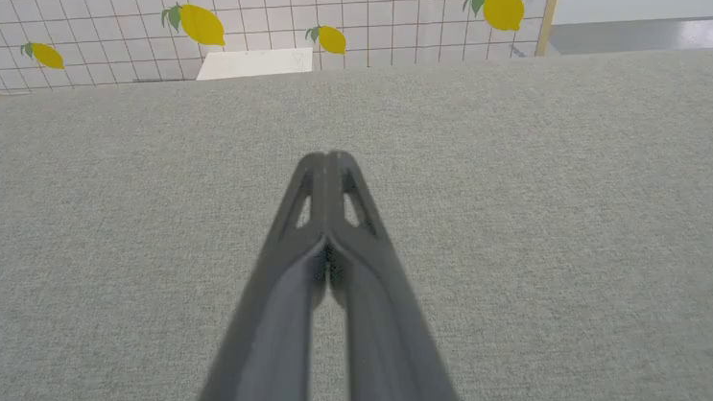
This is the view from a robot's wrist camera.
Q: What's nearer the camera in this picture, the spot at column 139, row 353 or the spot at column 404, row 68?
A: The spot at column 139, row 353
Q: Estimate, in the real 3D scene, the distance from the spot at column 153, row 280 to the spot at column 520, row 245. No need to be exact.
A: 0.21 metres
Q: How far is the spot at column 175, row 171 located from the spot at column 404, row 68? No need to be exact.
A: 0.23 metres
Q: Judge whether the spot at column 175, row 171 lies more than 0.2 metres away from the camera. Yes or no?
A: Yes
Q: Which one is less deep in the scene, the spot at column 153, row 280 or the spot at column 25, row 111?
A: The spot at column 153, row 280
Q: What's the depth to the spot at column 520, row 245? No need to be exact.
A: 0.28 metres
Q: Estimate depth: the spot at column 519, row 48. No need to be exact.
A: 0.97 metres
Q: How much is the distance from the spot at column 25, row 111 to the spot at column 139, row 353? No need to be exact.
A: 0.32 metres
